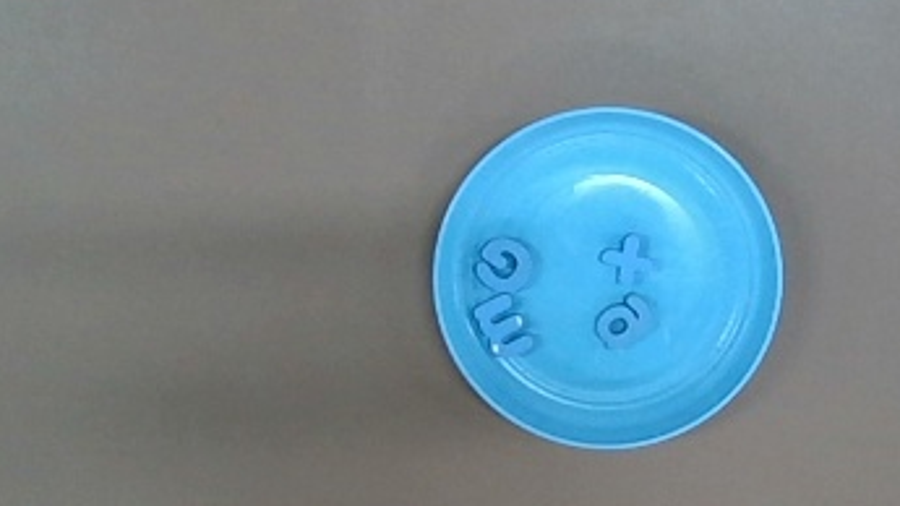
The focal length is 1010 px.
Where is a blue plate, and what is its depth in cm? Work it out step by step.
Pixel: (606, 246)
Endpoints: (434, 277), (781, 277)
Span in pixels = 781 − 434 = 347 px
Physical span ≈ 19.7 cm
Distance from the camera = focal length × physical span / span in pixels = 1010 × 19.7 / 347 = 57.3 cm
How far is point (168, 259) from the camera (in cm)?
60.0
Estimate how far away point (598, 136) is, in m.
0.57
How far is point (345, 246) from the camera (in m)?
0.60
